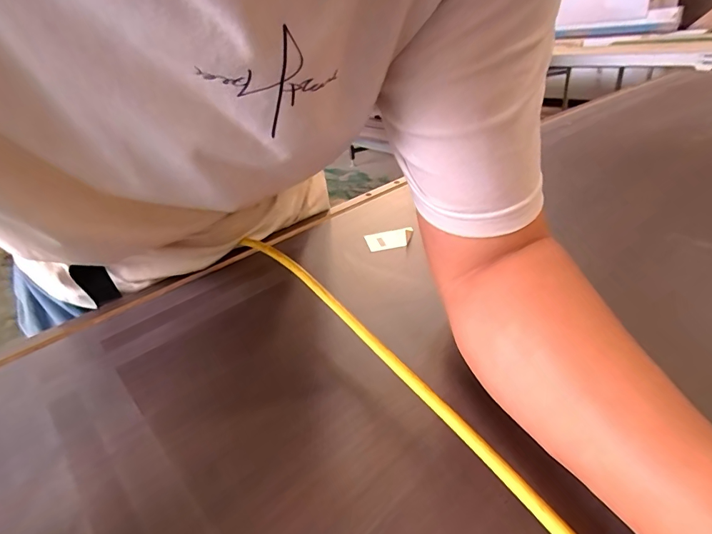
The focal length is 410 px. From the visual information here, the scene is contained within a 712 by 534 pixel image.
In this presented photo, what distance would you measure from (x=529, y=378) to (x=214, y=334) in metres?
0.277

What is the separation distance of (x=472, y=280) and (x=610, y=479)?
5.24 inches

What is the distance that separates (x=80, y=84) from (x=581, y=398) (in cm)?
29.5

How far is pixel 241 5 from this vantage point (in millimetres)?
171

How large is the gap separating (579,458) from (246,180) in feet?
0.849

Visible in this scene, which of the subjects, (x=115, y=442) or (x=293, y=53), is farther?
(x=115, y=442)

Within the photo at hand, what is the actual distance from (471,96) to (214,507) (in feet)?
0.897

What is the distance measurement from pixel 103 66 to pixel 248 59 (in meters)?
0.072

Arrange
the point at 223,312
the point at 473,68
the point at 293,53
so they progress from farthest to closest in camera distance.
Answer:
the point at 223,312 > the point at 473,68 > the point at 293,53

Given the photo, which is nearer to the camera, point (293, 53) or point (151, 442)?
point (293, 53)

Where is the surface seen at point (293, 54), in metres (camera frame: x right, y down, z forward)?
(-0.028, -0.098, 0.190)

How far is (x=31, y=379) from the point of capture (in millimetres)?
342

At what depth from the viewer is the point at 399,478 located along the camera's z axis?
0.777 ft

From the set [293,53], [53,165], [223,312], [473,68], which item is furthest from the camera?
[223,312]

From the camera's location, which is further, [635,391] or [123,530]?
[123,530]

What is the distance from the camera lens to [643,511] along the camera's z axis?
6.78 inches

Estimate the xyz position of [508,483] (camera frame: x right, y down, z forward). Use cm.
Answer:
(8.1, 11.5, 21.3)

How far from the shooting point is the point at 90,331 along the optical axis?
388mm

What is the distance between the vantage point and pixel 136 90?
211mm

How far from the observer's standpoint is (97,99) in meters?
0.216

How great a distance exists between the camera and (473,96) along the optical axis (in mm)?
223

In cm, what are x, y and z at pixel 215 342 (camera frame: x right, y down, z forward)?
(-12.5, 6.8, 37.4)

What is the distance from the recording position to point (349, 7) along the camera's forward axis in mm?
187
